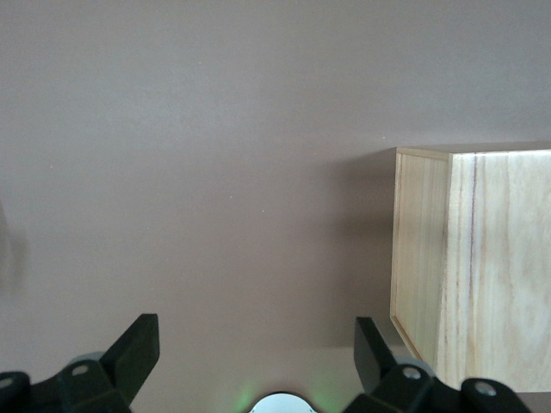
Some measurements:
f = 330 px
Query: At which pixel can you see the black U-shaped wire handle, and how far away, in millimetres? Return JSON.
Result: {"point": null, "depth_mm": null}
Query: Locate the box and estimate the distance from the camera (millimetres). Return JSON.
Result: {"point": [473, 292], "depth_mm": 441}
